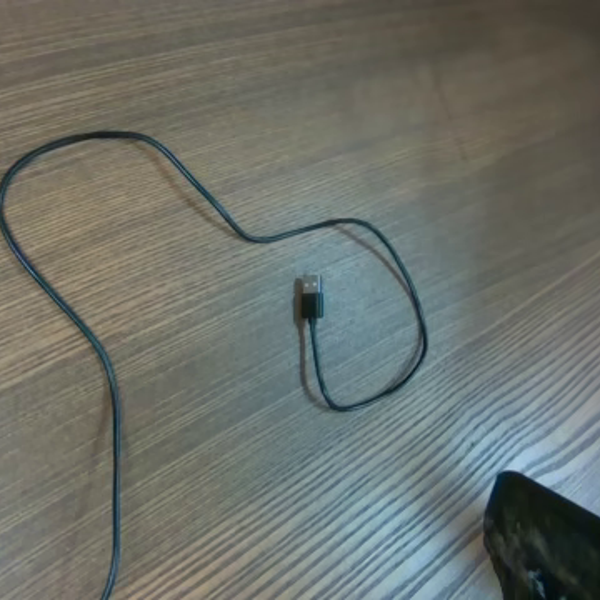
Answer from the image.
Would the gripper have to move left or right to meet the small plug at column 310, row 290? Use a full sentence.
To reach the small plug at column 310, row 290, the hand has to go right.
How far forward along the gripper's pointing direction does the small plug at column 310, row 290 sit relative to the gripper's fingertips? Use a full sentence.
Moving straight along its axis, the tool tip reaches the level of the small plug at column 310, row 290 after 0.261m.
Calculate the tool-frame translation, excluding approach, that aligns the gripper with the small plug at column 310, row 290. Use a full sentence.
To center the small plug at column 310, row 290 on the tool axis, the gripper moves 0.051m to the right and 0.082m down.
